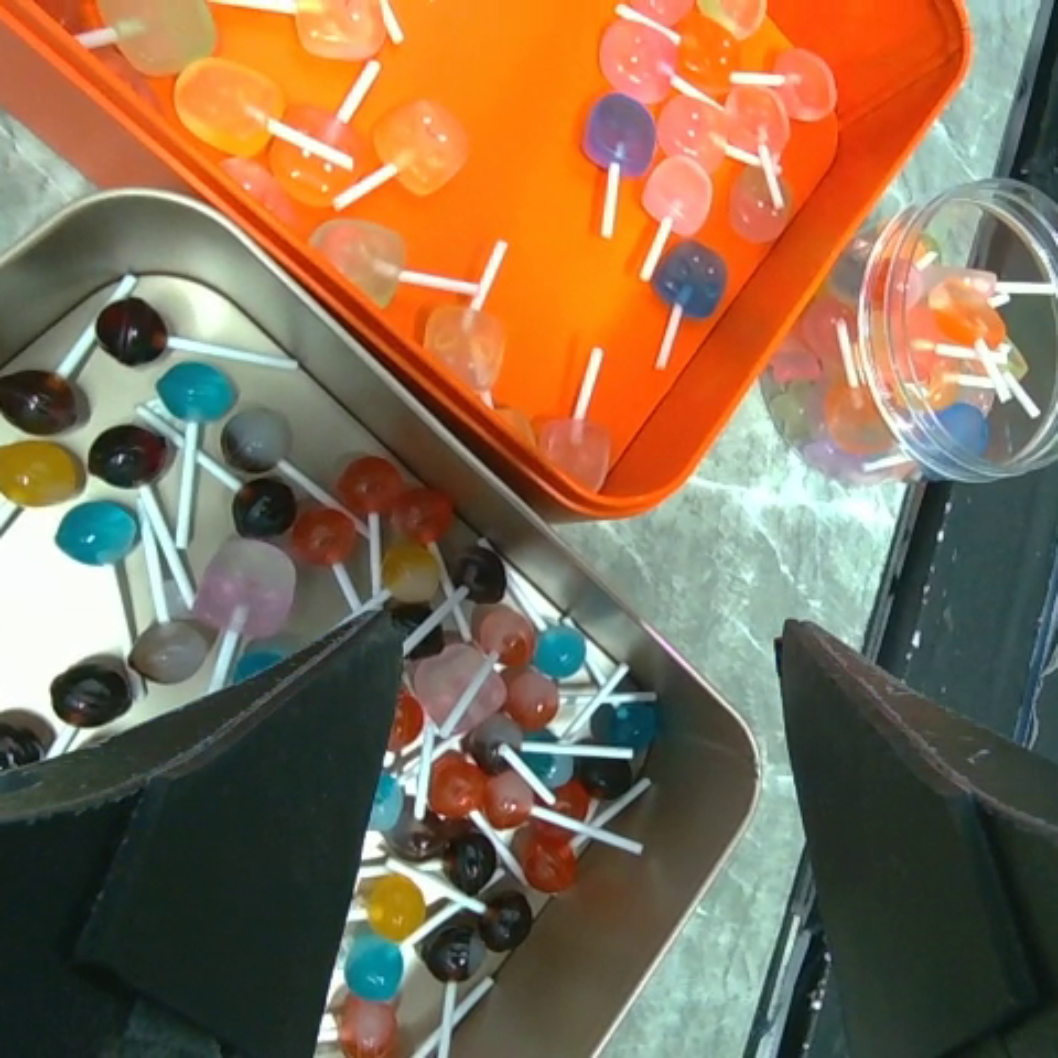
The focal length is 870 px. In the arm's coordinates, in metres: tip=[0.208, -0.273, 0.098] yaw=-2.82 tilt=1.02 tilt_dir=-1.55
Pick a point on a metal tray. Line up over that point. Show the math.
Metal tray: pixel (565, 990)
Going straight down, the gripper lands at: (467, 621)
Gap right in the image ≈ 0.019 m
Gap up in the image ≈ -0.086 m
Image right, in the arm's axes = (cos(yaw), sin(yaw)) = (cos(-2.82), sin(-2.82)) = (-0.949, -0.316)
Image up, in the arm's axes = (-sin(yaw), cos(yaw)) = (0.316, -0.949)
Move = gap right * image right + gap up * image up = 0.019 * (-0.949, -0.316) + (-0.086) * (0.316, -0.949) = (-0.045, 0.076) m
Target = tip + move = (0.208, -0.273) + (-0.045, 0.076) = (0.163, -0.197) m
Length of the move = sqrt((-0.045)^2 + 0.076^2) = 0.088 m
Lined up to begin with (within 0.02 m)? 0.088 >= 0.02, so no
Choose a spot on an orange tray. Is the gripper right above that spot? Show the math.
Orange tray: pixel (516, 71)
Going straight down, the gripper lands at: (467, 621)
Gap right in the image ≈ 0.010 m
Gap up in the image ≈ 0.150 m
Image right, in the arm's axes = (cos(yaw), sin(yaw)) = (cos(-2.82), sin(-2.82)) = (-0.949, -0.316)
Image up, in the arm's axes = (-sin(yaw), cos(yaw)) = (0.316, -0.949)
Move = gap right * image right + gap up * image up = 0.010 * (-0.949, -0.316) + 0.150 * (0.316, -0.949) = (0.038, -0.146) m
Target = tip + move = (0.208, -0.273) + (0.038, -0.146) = (0.246, -0.419) m
Length of the move = sqrt(0.038^2 + (-0.146)^2) = 0.151 m
Lined up (within 0.02 m)? 0.151 >= 0.02, so no
